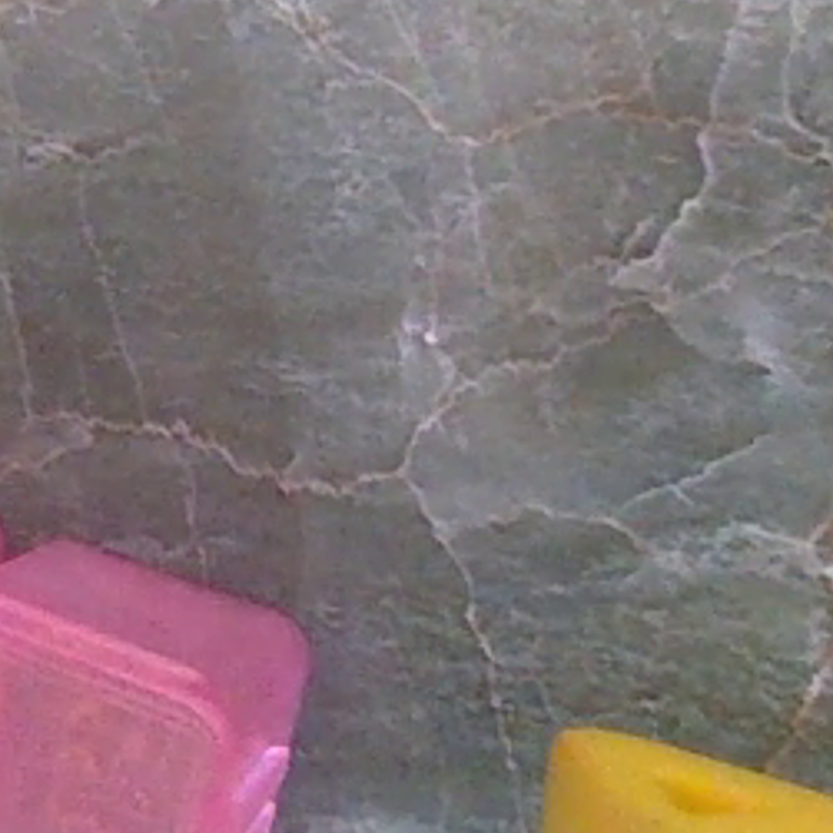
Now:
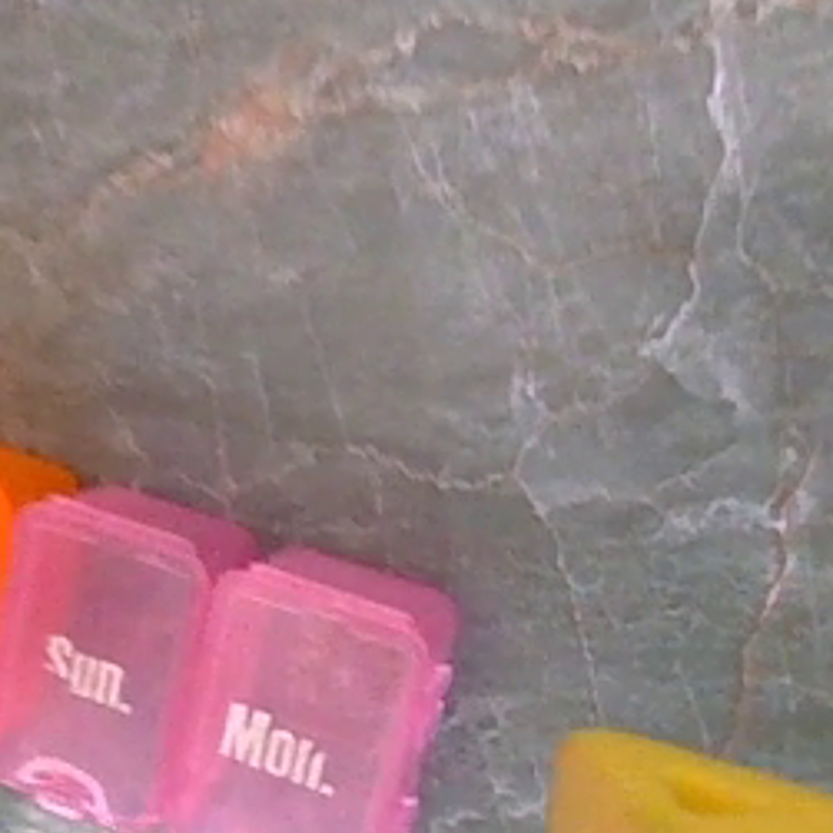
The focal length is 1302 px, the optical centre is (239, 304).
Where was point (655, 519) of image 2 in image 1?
[627, 553]
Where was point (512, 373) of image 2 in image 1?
[403, 309]
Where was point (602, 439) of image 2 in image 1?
[544, 420]
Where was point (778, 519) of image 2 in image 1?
[830, 561]
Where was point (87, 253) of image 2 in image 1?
out of view
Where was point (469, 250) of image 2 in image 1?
[338, 107]
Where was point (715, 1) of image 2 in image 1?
out of view
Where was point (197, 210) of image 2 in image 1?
out of view
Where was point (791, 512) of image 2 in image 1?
out of view
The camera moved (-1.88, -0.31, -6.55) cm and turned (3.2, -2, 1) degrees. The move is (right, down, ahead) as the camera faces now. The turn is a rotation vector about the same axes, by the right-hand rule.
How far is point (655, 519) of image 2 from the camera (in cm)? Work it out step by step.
In image 1: (627, 553)
Lens distortion: small
With the camera's turn undone = (627, 553) rotated by (-3.2, 2, -1) degrees = (687, 625)
Disparity in y = 625 - 519 = 106 px
Pixels from centre = 625 - 304 = 321 px
Depth = (focal length · move down - pixels from centre · move ahead) / disparity = (1302 · (-0.31) - 321 · (-6.55)) / 106 = (-403.62 - (-2102.55)) / 106 = 1698.93 / 106 = 16.0 cm
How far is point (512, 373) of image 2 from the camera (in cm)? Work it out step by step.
In image 1: (403, 309)
Lens distortion: small
With the camera's turn undone = (403, 309) rotated by (-3.2, 2, -1) degrees = (450, 379)
Disparity in x = 450 - 512 = -62 px
Pixels from centre = 450 - 239 = 211 px
Depth = (focal length · move right - pixels from centre · move ahead) / disparity = (1302 · (-1.88) - 211 · (-6.55)) / (-62) = (-2447.76 - (-1382.05)) / (-62) = -1065.71 / (-62) = 17.2 cm
